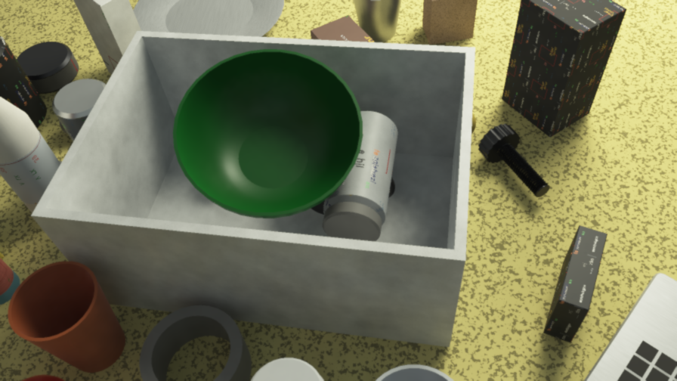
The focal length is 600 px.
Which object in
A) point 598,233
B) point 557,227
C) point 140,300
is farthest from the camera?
point 557,227

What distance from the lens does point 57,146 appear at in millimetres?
823

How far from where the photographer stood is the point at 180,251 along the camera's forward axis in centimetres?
54.1

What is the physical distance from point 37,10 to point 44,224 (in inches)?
25.07

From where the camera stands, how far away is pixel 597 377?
568 millimetres

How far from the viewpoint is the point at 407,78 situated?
2.181 feet

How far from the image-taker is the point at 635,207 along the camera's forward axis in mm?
695

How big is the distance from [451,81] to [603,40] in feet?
0.60

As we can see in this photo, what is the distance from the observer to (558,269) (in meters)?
0.65

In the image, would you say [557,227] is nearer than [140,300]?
No

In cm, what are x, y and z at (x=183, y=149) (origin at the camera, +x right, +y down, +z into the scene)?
(-14.4, -3.8, 55.8)

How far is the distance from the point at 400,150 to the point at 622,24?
1.366 ft

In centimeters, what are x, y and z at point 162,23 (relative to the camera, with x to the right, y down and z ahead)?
(-28.4, -27.0, 96.7)

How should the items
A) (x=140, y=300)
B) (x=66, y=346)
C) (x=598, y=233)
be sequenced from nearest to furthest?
(x=66, y=346) < (x=598, y=233) < (x=140, y=300)

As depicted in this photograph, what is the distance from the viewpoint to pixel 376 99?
698 millimetres

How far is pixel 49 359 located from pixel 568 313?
52.8 centimetres

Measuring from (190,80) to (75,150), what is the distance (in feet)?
0.62

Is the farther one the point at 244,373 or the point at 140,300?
the point at 140,300

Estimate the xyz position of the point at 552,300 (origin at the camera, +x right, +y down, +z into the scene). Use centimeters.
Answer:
(22.3, 11.4, 62.4)

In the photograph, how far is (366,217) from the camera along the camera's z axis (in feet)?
1.79

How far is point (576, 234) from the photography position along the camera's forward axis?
0.59m

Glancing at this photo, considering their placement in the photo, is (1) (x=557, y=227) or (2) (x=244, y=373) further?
(1) (x=557, y=227)

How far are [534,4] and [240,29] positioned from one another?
46.2 centimetres
